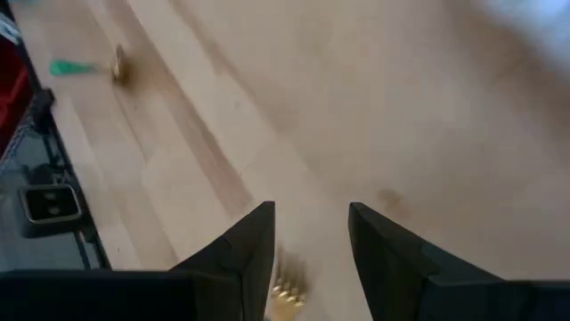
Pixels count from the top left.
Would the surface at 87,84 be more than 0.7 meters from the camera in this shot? No.
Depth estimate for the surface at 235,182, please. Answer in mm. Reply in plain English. The z-distance from the camera to the surface at 235,182 is 218 millimeters.
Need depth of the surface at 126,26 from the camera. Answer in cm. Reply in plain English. The surface at 126,26 has a depth from the camera of 30.4 centimeters.
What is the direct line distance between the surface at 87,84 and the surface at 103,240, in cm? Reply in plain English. Straight-line distance, the surface at 87,84 to the surface at 103,240: 18.5 centimeters.
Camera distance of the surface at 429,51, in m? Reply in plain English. The z-distance from the camera to the surface at 429,51 is 0.153 meters.
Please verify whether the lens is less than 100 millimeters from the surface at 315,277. No.
